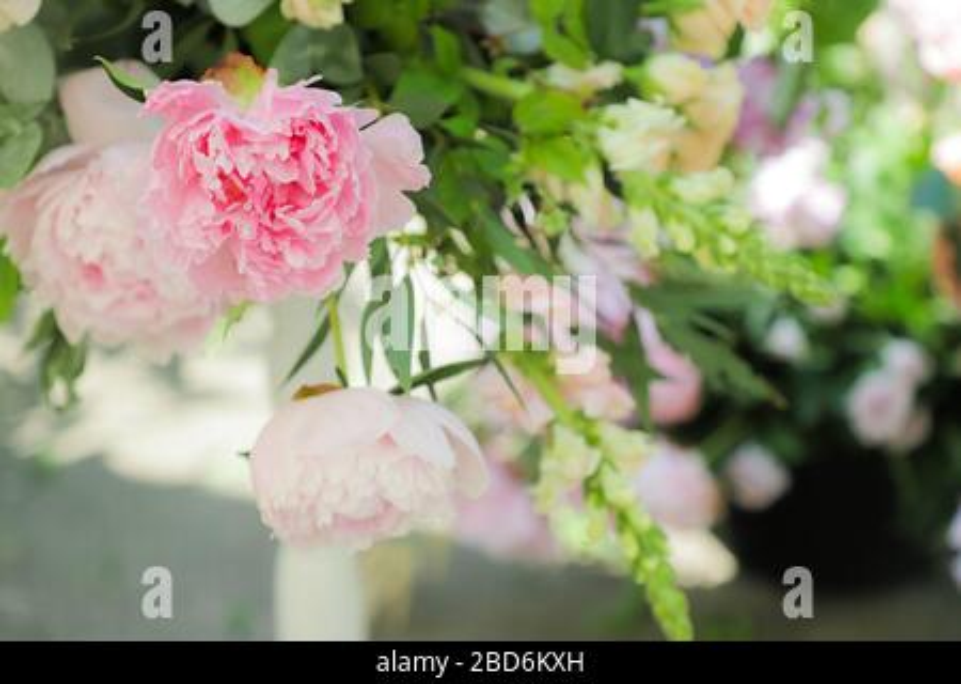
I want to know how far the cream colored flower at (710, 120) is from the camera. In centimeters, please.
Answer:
Roughly 132.3 centimeters from the viewpoint.
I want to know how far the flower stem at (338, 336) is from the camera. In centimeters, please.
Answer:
Roughly 125.8 centimeters from the viewpoint.
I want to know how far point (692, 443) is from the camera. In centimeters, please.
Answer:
Roughly 255.0 centimeters from the viewpoint.
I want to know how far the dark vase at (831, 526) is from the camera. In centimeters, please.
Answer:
Roughly 254.3 centimeters from the viewpoint.
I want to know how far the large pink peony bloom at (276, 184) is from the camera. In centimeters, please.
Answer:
Roughly 117.4 centimeters from the viewpoint.
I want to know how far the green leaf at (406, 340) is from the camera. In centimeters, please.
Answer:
Roughly 123.3 centimeters from the viewpoint.
